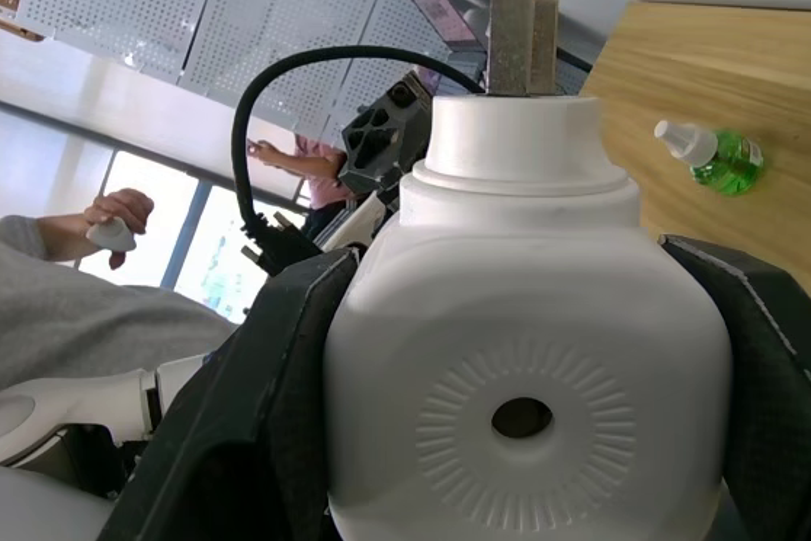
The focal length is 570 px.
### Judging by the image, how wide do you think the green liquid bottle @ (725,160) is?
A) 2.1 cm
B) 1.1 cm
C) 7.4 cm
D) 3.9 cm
D

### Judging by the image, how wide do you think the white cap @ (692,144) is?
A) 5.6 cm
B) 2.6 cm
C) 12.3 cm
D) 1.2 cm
B

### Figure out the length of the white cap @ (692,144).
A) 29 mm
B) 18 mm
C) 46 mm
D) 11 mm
C

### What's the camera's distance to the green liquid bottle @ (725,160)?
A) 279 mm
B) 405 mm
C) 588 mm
B

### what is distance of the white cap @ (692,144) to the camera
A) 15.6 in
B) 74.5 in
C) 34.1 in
A

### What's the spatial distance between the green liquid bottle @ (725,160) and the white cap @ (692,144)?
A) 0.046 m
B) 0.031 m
B

